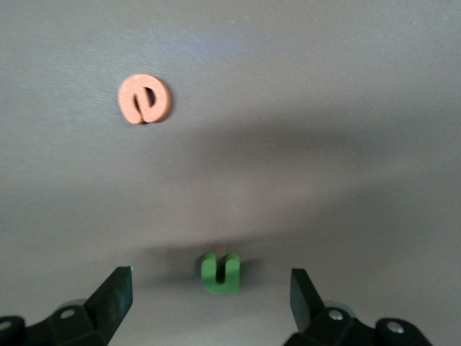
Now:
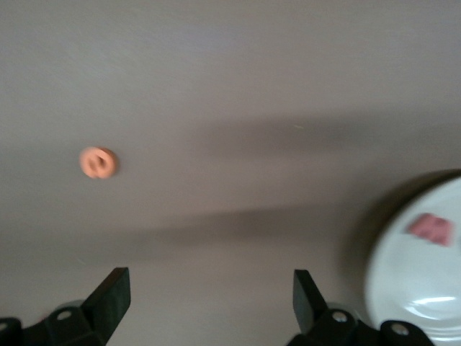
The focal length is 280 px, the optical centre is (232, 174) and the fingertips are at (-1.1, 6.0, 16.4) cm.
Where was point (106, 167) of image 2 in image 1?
[156, 105]
